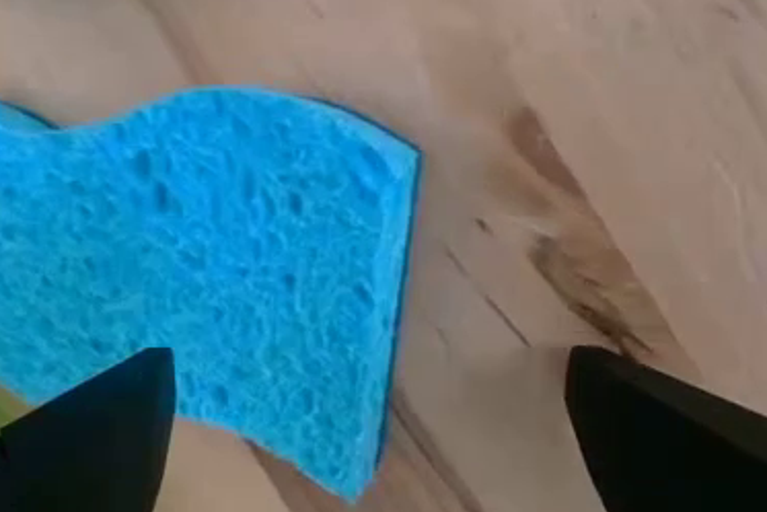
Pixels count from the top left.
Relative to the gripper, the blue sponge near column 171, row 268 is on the left.
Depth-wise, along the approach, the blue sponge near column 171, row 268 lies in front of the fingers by 1.8 centimetres.
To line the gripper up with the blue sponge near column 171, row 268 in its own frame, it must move 1.1 centimetres up.
